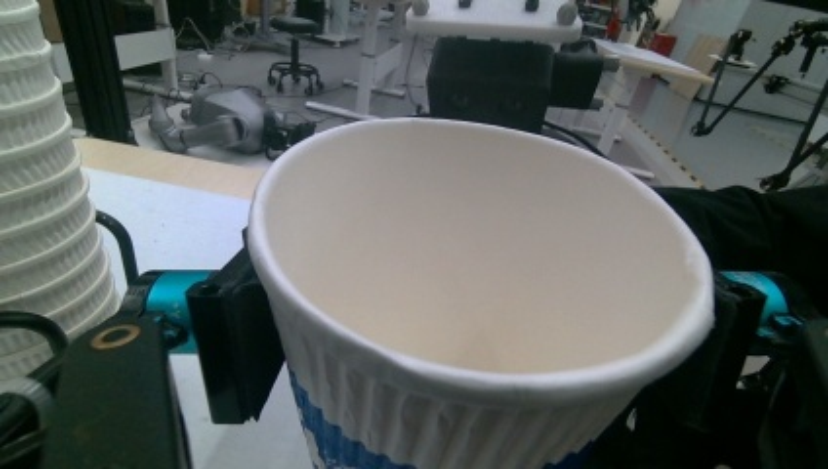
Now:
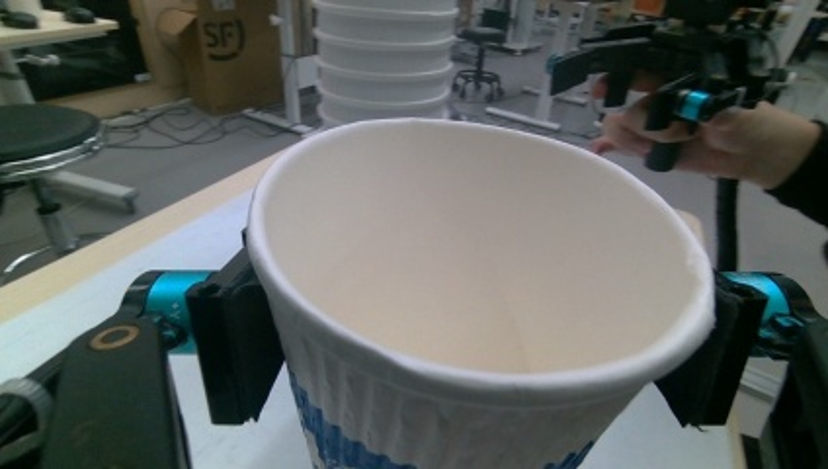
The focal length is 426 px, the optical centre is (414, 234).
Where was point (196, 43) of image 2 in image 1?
out of view
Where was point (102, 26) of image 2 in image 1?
out of view
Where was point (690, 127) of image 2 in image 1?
hidden
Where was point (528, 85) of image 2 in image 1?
[348, 77]
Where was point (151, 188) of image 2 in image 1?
out of view
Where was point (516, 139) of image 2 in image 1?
moved
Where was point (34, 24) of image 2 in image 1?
out of view
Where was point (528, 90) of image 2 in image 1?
[348, 83]
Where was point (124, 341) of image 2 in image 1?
on the gripper
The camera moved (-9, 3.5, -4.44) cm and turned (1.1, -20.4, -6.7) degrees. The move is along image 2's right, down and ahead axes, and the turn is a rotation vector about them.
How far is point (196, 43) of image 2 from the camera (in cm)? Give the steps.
Same point in image 1: out of view, so can't triangulate
Depth by eye ~ 226.1 cm
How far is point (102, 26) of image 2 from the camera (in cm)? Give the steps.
Same point in image 1: out of view, so can't triangulate
Depth by eye ~ 127.0 cm
